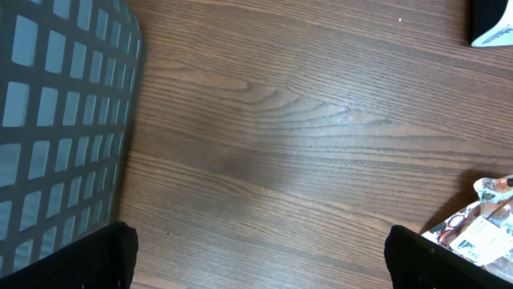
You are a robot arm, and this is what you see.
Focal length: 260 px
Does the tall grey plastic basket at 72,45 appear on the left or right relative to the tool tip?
Left.
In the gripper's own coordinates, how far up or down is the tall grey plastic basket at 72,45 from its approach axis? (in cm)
5.5 centimeters up.
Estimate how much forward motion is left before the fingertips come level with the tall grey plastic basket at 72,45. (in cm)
13.1 centimeters.
